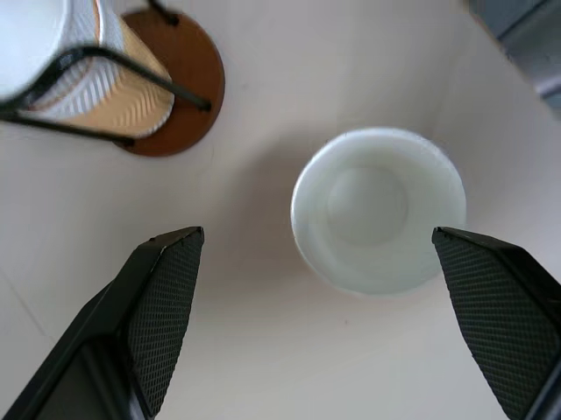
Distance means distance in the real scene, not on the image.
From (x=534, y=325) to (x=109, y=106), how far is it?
0.195 metres

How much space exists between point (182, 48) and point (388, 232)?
19.0cm

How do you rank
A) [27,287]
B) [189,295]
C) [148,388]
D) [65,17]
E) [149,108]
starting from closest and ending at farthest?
[148,388] < [189,295] < [65,17] < [149,108] < [27,287]

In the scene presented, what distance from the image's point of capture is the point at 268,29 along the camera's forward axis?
0.786ft

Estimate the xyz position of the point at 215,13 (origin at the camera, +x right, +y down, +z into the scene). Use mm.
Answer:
(-46, -141, 243)

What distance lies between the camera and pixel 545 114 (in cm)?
21.8

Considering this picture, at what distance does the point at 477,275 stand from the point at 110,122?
0.642 feet

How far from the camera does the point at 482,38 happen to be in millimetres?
219

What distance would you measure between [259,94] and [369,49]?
80 mm

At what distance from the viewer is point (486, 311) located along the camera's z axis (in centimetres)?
7.7

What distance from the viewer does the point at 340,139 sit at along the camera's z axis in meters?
0.167

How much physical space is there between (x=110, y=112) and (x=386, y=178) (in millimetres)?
165

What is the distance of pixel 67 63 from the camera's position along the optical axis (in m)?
0.138

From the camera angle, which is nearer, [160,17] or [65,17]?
[65,17]

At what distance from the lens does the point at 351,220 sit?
22.3 centimetres

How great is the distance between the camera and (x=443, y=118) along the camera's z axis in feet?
0.743

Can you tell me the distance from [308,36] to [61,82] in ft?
0.522

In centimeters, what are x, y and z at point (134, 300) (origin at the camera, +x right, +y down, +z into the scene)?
(-2.6, 1.6, 6.2)

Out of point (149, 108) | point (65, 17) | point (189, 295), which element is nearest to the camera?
point (189, 295)

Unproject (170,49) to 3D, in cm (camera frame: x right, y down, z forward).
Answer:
(-7.8, -11.6, 24.5)

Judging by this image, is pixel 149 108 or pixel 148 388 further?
pixel 149 108

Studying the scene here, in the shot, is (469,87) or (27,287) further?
(27,287)

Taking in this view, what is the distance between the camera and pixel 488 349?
7.8 cm
